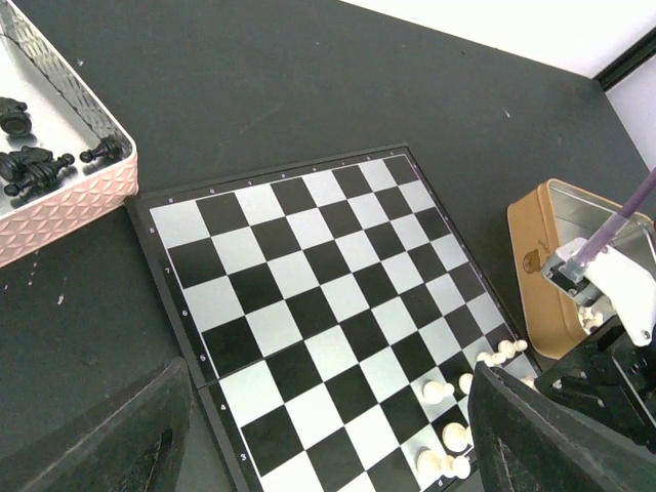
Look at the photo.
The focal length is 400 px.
Of the surface at [358, 405] and the pinkish tray located at [72, 196], the one sitting further away is the surface at [358, 405].
The range from the camera to the surface at [158, 235] is 278 mm.
From the look of it, the surface at [357, 161] is 384 mm from the camera.
Between the surface at [444, 115] and the surface at [53, 357], the one closer to the camera is the surface at [53, 357].
The depth at the surface at [222, 179] is 316 mm.
The distance between the lens and the surface at [631, 437] is 239 mm.
From the pinkish tray located at [72, 196] to the surface at [158, 235] it is 57 mm.
